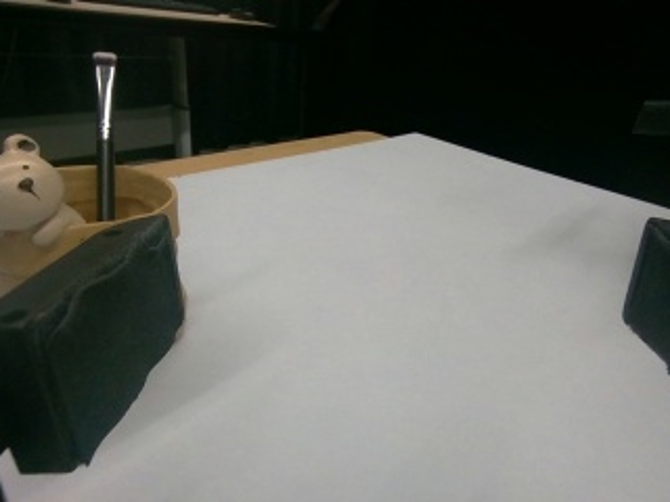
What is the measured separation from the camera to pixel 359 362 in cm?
23.4

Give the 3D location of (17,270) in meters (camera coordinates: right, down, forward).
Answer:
(-0.117, 0.007, 0.178)

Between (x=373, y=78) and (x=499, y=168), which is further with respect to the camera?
(x=373, y=78)

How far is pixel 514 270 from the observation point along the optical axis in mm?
340

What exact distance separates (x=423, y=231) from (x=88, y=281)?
1.114 feet

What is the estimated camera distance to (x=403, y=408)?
209mm

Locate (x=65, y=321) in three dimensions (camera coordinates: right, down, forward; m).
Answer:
(-0.036, 0.009, 0.064)

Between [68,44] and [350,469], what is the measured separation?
72.31 inches

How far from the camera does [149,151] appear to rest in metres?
1.902

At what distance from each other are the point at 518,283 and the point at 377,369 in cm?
15.0

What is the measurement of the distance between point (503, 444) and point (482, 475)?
0.069ft

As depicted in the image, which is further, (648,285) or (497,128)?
(497,128)

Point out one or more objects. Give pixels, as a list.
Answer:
- cup [143, 214]

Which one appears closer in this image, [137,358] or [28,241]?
[137,358]

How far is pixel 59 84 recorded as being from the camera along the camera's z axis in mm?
1621

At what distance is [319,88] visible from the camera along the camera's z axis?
4.974 feet

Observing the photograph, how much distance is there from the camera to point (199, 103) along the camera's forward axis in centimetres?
207.1

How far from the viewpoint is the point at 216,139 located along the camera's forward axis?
88.14 inches
